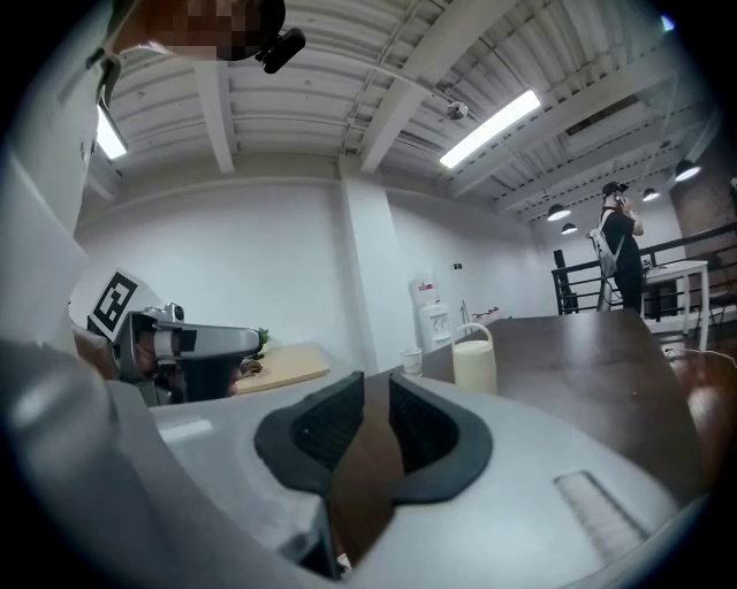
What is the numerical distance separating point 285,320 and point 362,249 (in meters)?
1.046

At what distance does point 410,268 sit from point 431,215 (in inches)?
40.75

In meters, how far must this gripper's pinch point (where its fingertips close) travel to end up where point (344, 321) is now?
1.761

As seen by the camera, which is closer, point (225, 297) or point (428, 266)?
point (225, 297)

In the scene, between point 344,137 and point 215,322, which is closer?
point 215,322

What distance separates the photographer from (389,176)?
7.301ft

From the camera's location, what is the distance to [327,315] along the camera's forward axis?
69.14 inches

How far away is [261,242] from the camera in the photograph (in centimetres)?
155.3

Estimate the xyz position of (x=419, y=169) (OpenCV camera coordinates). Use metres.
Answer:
(0.742, -1.948, 2.382)

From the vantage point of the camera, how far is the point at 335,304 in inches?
71.16

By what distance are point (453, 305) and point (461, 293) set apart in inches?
10.74

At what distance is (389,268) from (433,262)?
3.010ft

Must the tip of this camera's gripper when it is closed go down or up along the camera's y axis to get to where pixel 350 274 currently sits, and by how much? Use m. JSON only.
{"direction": "up", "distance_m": 0.254}

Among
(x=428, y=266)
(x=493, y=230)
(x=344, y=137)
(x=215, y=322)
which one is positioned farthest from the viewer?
(x=493, y=230)

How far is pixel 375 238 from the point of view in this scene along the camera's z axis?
1829 mm

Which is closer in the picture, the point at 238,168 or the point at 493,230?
the point at 238,168

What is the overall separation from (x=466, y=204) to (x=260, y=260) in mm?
3618

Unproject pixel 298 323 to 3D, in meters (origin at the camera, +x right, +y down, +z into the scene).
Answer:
(-0.728, 0.310, 1.628)

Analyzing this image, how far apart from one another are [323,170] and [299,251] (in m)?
1.065

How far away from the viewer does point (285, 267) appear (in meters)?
1.632

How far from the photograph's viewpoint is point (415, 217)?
7.866 ft

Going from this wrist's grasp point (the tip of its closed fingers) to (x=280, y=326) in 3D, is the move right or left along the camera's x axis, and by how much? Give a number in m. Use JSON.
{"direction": "left", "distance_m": 0.884}

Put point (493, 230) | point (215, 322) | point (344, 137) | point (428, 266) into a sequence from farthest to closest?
point (493, 230), point (428, 266), point (344, 137), point (215, 322)

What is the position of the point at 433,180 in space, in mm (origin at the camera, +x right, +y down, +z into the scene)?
(1051, -1952, 2631)

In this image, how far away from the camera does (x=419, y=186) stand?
2450mm

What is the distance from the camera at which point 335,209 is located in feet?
6.322

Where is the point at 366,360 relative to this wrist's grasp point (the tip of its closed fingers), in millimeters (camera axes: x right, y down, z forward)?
(-60, 708, 1761)
